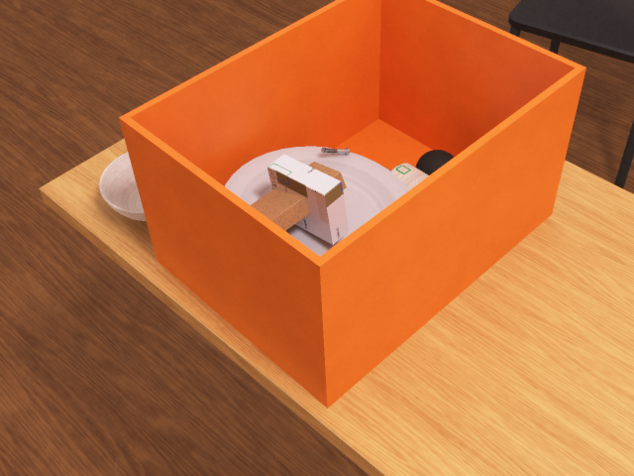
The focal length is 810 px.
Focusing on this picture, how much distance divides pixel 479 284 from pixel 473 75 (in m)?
0.255

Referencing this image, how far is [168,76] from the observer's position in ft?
9.359

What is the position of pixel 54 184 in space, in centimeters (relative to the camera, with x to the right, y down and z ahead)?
(-35.8, -7.2, 110.6)

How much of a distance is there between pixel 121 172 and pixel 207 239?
0.956 feet

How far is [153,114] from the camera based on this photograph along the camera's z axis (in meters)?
0.862

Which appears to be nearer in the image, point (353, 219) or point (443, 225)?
point (443, 225)

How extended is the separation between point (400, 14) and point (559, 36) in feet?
4.085

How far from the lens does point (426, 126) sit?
3.628 feet

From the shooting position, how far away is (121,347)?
2035 mm

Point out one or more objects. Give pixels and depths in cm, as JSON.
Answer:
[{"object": "box", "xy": [315, 195], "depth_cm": 85.3}]

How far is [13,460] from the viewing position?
5.990ft

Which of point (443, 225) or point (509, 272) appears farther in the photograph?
point (509, 272)

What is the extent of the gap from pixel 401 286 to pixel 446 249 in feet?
0.229

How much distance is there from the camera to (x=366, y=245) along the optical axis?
725mm

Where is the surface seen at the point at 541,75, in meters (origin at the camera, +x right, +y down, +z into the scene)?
(0.252, -0.182, 0.912)

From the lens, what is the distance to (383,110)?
3.793 feet

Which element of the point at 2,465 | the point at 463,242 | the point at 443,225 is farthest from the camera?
the point at 2,465

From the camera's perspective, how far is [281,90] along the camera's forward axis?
99.1 cm
